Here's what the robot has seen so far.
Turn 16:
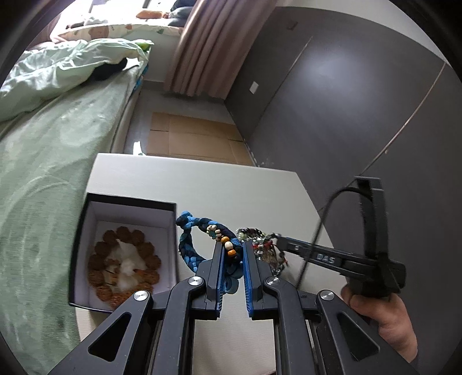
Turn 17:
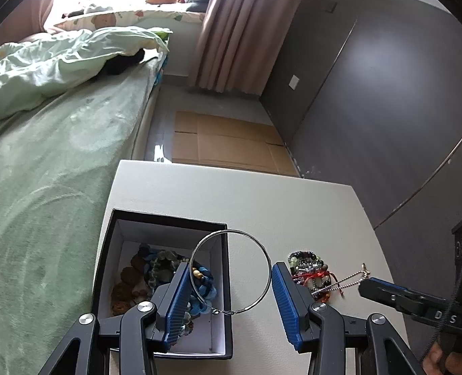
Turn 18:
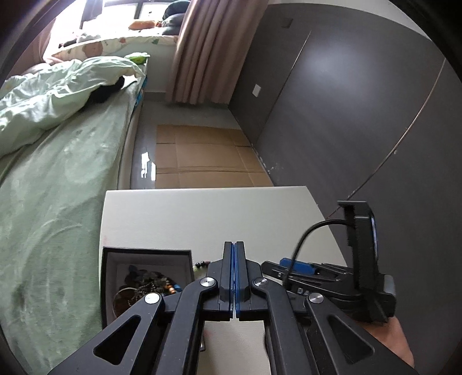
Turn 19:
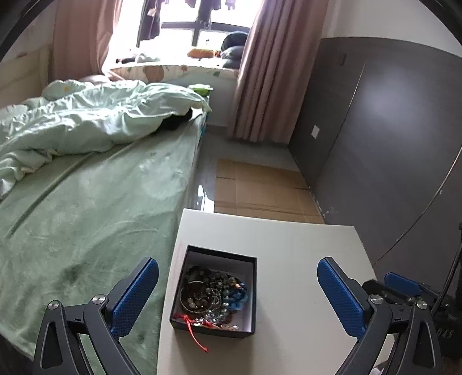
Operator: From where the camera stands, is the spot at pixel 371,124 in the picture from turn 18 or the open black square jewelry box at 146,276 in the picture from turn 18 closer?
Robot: The open black square jewelry box at 146,276 in the picture from turn 18.
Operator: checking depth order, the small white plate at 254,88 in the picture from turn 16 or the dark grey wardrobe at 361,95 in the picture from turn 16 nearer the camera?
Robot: The dark grey wardrobe.
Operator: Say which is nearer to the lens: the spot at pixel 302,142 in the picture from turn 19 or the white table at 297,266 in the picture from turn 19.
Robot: The white table at 297,266 in the picture from turn 19.
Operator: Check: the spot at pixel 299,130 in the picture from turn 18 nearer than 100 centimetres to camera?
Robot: Yes.
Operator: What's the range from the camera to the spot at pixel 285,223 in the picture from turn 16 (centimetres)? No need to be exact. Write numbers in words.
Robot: Thirty-one centimetres.
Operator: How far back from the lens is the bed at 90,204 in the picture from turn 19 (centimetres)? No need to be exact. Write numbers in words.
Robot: Thirty-four centimetres.
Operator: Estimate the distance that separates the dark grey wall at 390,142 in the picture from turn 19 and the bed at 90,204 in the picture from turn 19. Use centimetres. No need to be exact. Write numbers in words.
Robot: One hundred eight centimetres.
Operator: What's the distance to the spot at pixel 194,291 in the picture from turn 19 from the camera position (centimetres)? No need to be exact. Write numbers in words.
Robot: Twenty-four centimetres.
